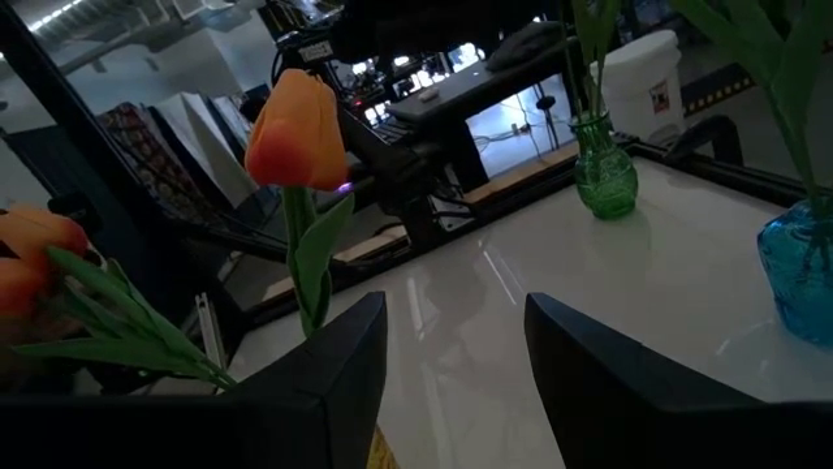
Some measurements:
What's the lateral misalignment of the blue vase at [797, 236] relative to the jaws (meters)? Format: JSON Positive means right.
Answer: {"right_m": 0.241}
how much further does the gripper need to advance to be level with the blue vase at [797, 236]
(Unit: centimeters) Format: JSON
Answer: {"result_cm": 16.7}
